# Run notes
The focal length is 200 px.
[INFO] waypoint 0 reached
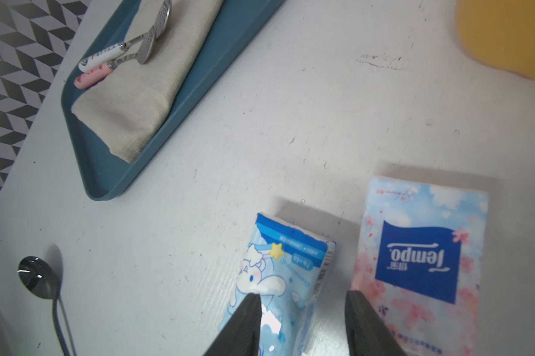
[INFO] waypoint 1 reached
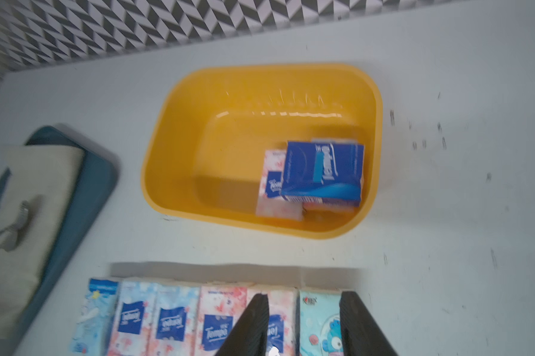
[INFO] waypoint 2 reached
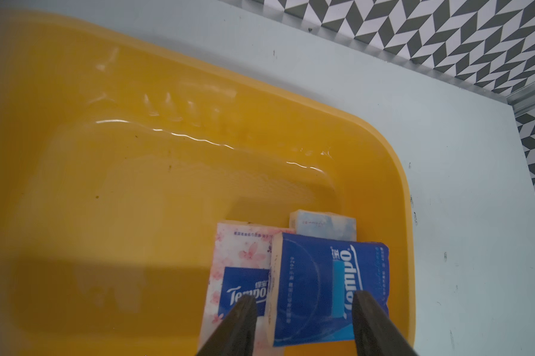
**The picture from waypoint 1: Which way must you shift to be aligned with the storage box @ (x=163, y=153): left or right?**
Left

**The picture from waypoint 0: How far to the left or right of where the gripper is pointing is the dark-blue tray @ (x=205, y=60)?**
9.0 centimeters to the left

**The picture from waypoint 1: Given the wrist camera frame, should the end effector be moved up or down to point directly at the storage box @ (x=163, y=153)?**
Up

